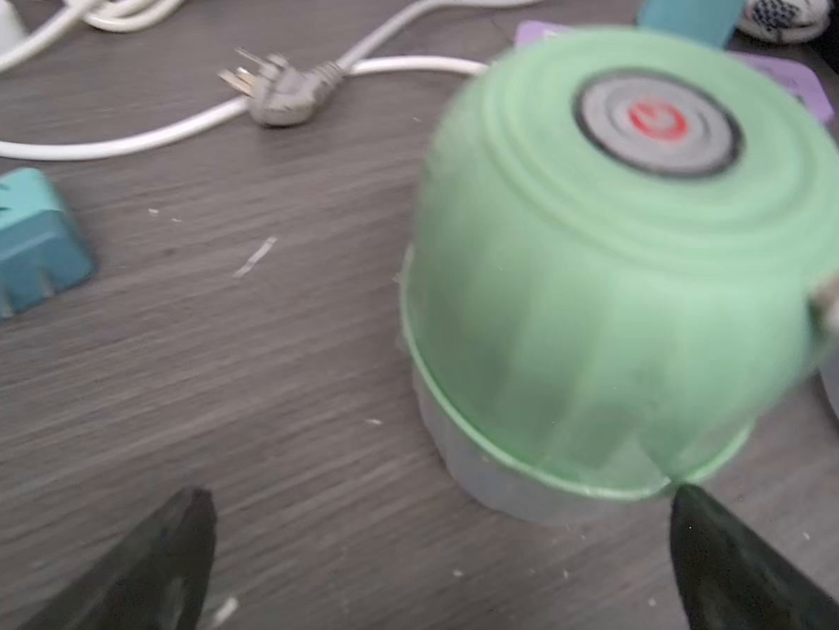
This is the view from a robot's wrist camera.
side shift to align with the grey round button ... Right: 3.8 cm.
the grey round button offset from the gripper tips along pointing direction ... 2.1 cm.
the grey round button up/down from approach axis (gripper frame) ... Up: 7.0 cm.
